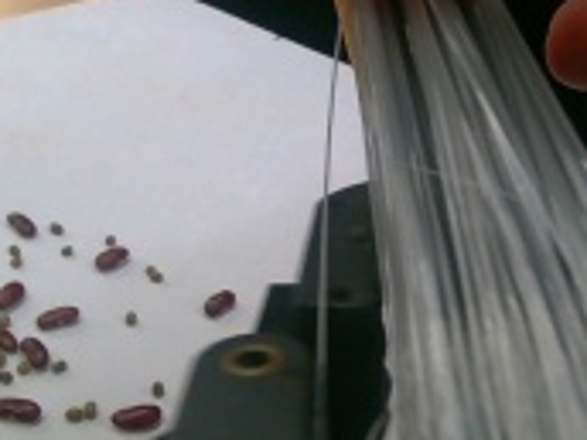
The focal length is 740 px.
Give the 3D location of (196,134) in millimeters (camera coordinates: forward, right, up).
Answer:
(437, -54, 49)

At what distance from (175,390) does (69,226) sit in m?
0.110

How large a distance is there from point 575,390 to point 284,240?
30.7 centimetres

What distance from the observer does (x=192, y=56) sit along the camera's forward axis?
53.4 cm

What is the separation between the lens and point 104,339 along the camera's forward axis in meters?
0.291

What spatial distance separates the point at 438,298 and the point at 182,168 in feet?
1.144

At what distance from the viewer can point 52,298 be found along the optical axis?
30.7 centimetres

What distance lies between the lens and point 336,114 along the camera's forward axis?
1.605 ft

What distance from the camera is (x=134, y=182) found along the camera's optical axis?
0.386 m

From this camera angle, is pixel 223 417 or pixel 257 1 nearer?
pixel 223 417

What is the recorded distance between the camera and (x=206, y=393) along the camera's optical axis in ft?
0.241

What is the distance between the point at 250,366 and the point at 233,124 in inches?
15.13

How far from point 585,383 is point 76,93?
435 mm

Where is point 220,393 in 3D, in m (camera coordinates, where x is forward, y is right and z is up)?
(0.073, -0.007, -0.017)

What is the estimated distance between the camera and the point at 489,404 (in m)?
0.058

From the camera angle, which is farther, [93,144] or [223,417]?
[93,144]

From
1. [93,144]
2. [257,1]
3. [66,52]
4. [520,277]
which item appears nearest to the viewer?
[520,277]

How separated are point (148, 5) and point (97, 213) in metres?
0.295

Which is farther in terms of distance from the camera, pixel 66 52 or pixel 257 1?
pixel 257 1

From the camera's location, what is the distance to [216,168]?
409 mm

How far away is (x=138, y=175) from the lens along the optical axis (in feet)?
1.289

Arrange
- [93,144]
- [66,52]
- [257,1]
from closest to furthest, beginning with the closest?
[93,144], [66,52], [257,1]

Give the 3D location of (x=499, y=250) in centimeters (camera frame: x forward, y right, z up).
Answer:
(6.6, 1.9, -0.3)
